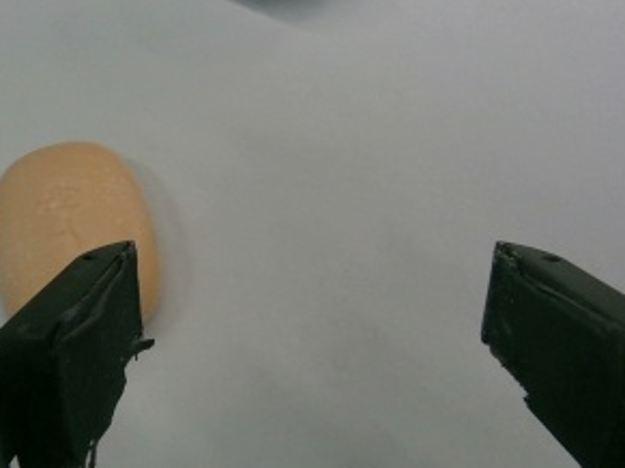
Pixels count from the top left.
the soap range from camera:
160 mm
